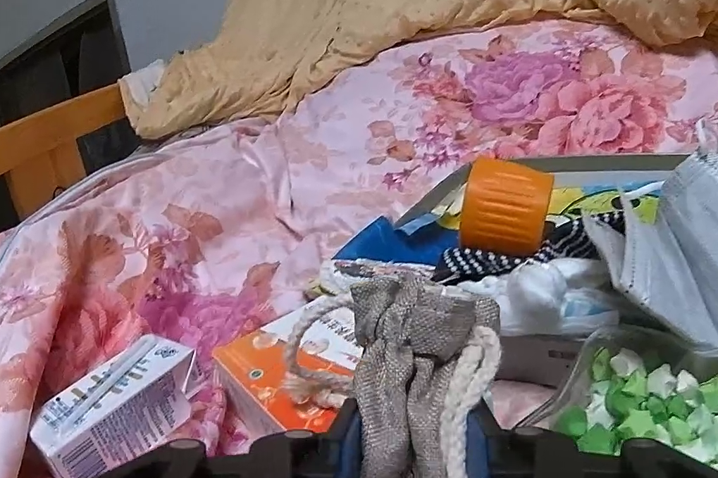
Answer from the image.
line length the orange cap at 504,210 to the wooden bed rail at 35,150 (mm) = 617
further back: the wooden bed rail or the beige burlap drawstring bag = wooden bed rail
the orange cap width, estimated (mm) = 40
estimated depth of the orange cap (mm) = 237
